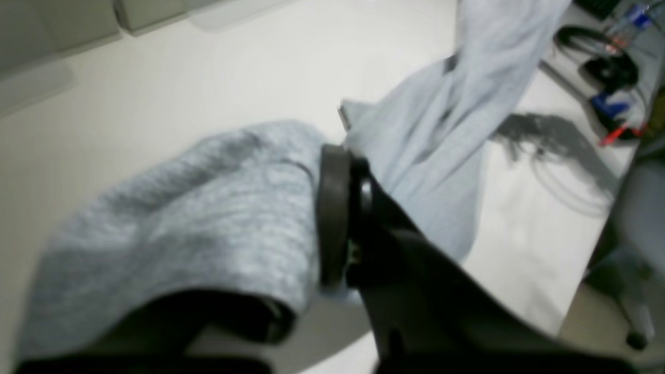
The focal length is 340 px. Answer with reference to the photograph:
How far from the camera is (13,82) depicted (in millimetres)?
452

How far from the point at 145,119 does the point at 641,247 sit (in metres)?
1.297

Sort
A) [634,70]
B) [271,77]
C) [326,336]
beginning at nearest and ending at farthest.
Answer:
[326,336] → [271,77] → [634,70]

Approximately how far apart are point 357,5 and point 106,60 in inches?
19.77

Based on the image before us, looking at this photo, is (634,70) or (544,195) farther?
(634,70)

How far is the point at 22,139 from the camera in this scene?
0.423m

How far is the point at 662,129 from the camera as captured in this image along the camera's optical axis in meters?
1.063

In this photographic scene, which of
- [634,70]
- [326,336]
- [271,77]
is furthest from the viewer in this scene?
[634,70]

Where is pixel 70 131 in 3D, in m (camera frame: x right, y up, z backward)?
(-0.359, 0.076, -0.447)

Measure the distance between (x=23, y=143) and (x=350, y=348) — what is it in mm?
496

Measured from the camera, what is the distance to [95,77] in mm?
496

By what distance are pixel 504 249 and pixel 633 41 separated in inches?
38.71

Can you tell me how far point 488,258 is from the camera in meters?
0.510

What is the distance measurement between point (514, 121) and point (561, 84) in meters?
0.212

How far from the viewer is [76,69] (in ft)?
1.618

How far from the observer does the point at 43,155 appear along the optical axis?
42.4cm

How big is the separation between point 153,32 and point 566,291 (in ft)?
2.578

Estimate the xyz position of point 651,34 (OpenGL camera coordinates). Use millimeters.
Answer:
(1019, 486, -1092)

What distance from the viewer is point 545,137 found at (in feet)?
2.247

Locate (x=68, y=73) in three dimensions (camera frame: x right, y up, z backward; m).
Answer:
(-0.394, 0.169, -0.484)

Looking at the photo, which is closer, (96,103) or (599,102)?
(96,103)

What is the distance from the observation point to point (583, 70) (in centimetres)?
83.4

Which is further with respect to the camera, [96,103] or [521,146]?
[521,146]
